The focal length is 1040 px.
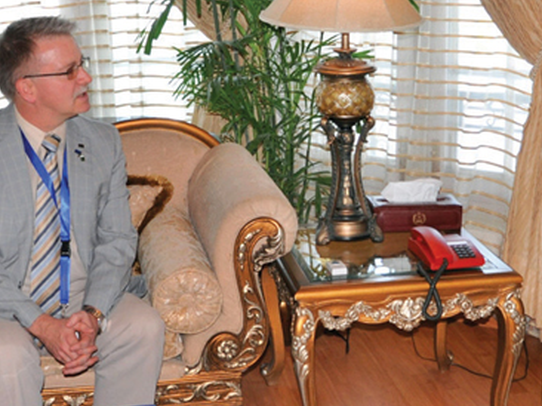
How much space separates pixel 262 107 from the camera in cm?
395

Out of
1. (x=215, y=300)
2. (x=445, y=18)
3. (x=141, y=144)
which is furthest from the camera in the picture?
(x=445, y=18)

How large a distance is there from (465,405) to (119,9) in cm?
221

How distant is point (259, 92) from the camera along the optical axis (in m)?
3.96

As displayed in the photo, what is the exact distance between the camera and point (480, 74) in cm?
432

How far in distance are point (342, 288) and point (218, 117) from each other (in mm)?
1595

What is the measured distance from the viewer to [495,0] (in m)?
3.92

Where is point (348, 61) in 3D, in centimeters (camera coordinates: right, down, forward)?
(24, -44, 325)

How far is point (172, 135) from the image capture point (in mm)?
3483

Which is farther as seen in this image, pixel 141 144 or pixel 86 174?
pixel 141 144

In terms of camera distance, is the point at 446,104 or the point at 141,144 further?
the point at 446,104

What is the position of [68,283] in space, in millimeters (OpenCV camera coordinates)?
(-562, 224, 2895)

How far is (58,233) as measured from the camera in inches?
113

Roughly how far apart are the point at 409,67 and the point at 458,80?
21 cm

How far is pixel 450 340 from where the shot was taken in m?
4.07

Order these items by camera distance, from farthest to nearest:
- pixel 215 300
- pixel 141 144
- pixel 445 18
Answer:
pixel 445 18
pixel 141 144
pixel 215 300

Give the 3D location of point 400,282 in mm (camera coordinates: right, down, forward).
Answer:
(369, 225, 2977)

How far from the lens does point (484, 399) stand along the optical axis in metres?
3.53

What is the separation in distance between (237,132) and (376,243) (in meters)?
0.94

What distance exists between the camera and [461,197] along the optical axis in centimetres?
446

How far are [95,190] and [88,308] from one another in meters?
0.33

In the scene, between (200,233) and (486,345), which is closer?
(200,233)

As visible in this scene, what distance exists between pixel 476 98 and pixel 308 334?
1728 mm
